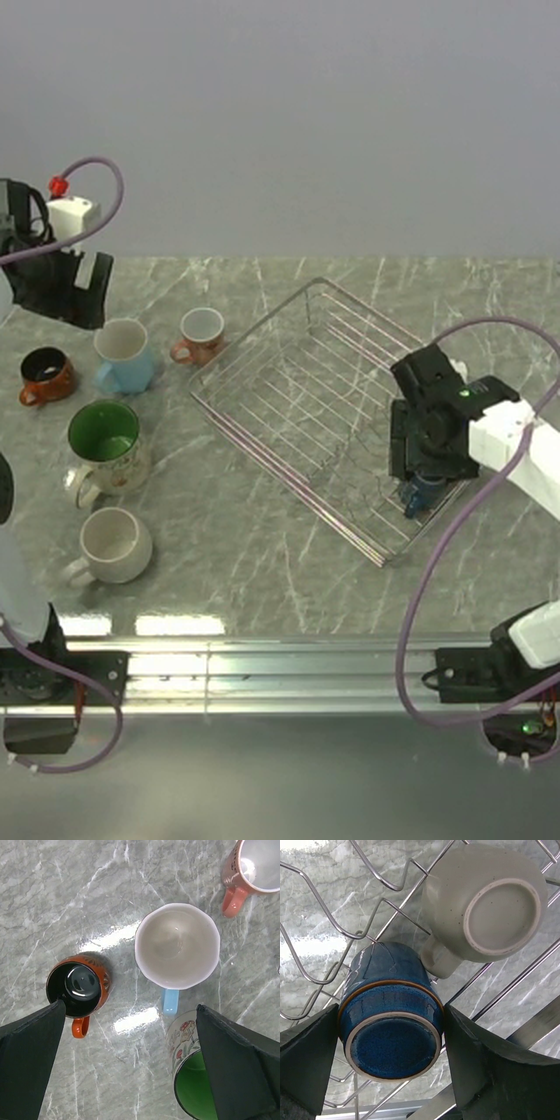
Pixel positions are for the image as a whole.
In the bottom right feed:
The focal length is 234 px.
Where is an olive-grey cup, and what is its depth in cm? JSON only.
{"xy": [483, 906], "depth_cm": 11.4}
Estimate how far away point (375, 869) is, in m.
0.178
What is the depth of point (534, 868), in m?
0.113
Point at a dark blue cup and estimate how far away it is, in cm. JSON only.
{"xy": [391, 1042], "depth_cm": 12.1}
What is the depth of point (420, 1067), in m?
0.131
